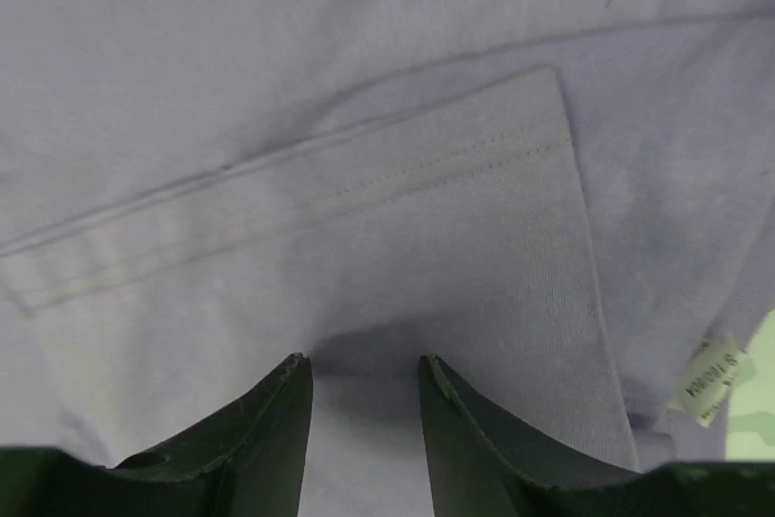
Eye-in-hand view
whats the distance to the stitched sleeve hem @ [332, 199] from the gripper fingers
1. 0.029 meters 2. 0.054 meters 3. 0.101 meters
2.
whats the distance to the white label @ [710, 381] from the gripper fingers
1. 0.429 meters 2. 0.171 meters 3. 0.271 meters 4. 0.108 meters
4.
